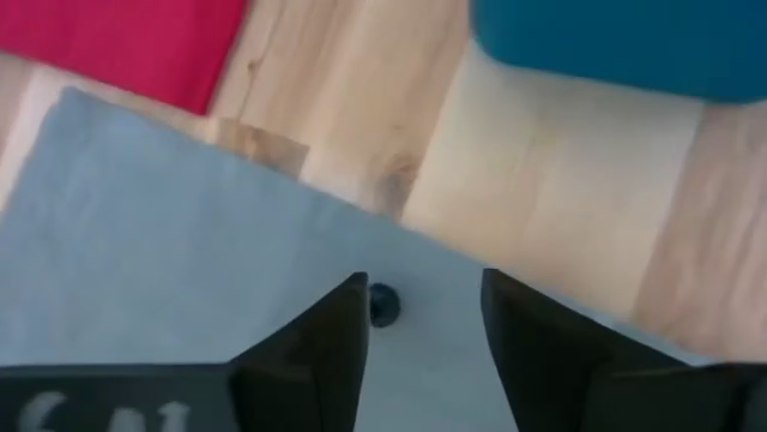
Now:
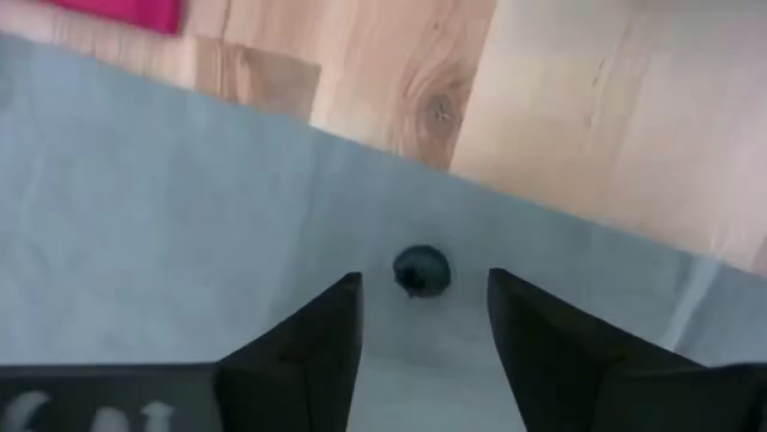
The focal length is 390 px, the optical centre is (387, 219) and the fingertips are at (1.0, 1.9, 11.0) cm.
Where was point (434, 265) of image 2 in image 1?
[390, 299]
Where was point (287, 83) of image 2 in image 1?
[283, 157]
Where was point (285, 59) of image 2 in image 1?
[284, 140]
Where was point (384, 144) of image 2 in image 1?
[353, 206]
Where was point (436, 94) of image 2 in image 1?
[393, 174]
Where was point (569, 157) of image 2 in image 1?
[492, 226]
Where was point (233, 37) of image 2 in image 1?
[246, 121]
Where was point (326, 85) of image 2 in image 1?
[314, 160]
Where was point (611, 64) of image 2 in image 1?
[522, 160]
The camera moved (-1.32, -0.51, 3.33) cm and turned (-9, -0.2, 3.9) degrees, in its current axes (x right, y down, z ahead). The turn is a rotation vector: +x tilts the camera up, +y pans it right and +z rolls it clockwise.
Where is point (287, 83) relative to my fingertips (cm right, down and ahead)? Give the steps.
Same point in image 1: (283, 157)
Lens distortion: small
With the camera's turn undone = (283, 157) rotated by (9, 0.2, -3.9) degrees = (274, 100)
Parallax in y = 100 - 83 = 17 px
Pixels from centre = 100 - 219 = -119 px
Depth = (focal length × move down - pixels from centre × move ahead) / parallax = (390 × (-0.51) - (-119) × 3.33) / 17 = (-198.9 - (-396.27)) / 17 = 197.37 / 17 = 11.6 cm
Right of the camera = (x - centre x) × depth / focal length = (287 - 387) × 11.6 / 390 = -3.0 cm
Down from the camera = (y - centre y) × depth / focal length = (83 - 219) × 11.6 / 390 = -4.0 cm
Offset = (right, down, depth) - fingertips = (-3.0, -4.0, 11.6) - (1.0, 1.9, 11.0) = (-4.0, -5.9, 0.6) cm
Between the fingers? no
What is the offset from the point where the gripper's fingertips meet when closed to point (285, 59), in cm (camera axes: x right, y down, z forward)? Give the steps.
Same point in image 1: (284, 140)
Lens distortion: small
With the camera's turn undone = (284, 140) rotated by (9, 0.2, -3.9) degrees = (273, 81)
Parallax in y = 81 - 59 = 22 px
Pixels from centre = 81 - 219 = -138 px
Depth = (focal length × move down - pixels from centre × move ahead) / parallax = (390 × (-0.51) - (-138) × 3.33) / 22 = (-198.9 - (-459.54)) / 22 = 260.64 / 22 = 11.8 cm
Right of the camera = (x - centre x) × depth / focal length = (285 - 387) × 11.8 / 390 = -3.1 cm
Down from the camera = (y - centre y) × depth / focal length = (59 - 219) × 11.8 / 390 = -4.8 cm
Offset = (right, down, depth) - fingertips = (-3.1, -4.8, 11.8) - (1.0, 1.9, 11.0) = (-4.1, -6.7, 0.8) cm
Between the fingers? no
